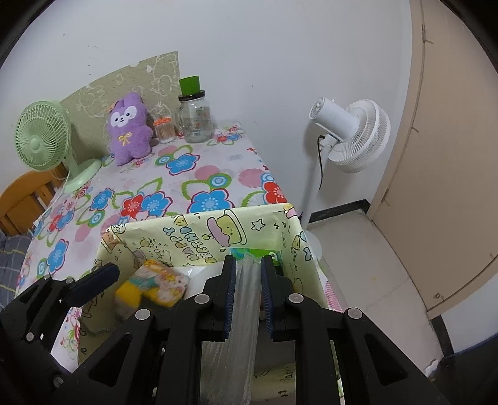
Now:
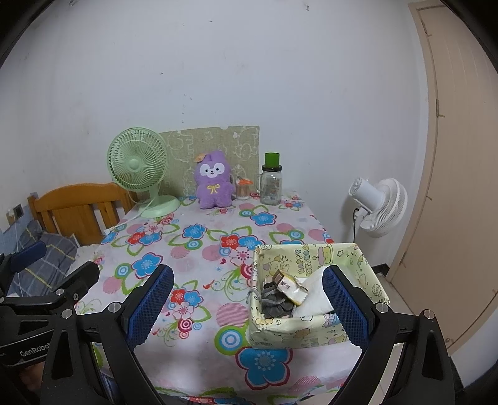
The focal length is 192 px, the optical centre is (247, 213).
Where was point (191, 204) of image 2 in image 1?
[111, 163]
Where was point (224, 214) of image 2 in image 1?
[139, 166]
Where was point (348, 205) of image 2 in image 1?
[311, 131]
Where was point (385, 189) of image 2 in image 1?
[360, 112]
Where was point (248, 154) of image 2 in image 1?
[168, 87]
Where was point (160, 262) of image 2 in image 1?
[66, 250]
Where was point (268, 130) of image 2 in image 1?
[189, 53]
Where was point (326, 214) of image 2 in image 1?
[284, 145]
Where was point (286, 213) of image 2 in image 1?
[215, 150]
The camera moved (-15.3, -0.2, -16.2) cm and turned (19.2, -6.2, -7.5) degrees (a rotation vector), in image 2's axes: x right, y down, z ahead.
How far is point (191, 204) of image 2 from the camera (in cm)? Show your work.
Same point in image 1: (111, 163)
Lens distortion: too large to triangulate
Estimated depth ≈ 74.0 cm
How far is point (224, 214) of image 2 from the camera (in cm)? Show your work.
Same point in image 1: (139, 166)
Lens distortion: too large to triangulate
Estimated depth ≈ 66.2 cm
